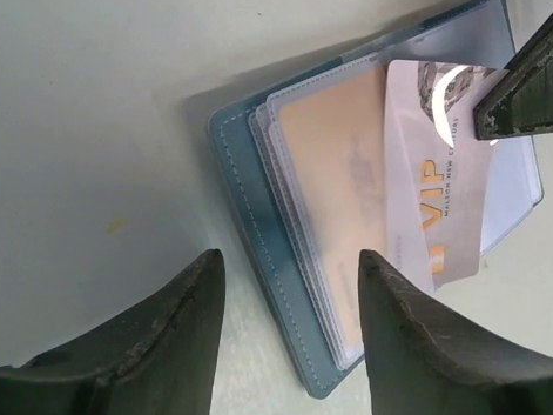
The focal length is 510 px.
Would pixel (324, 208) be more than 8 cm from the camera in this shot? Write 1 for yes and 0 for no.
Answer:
1
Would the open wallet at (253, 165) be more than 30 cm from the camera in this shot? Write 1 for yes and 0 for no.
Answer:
0
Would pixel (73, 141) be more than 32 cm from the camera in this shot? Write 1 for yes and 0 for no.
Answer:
0
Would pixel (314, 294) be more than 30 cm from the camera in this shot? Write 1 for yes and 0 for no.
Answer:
0
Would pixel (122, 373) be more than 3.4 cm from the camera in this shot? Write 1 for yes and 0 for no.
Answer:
1
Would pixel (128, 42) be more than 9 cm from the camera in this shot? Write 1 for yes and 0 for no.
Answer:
1
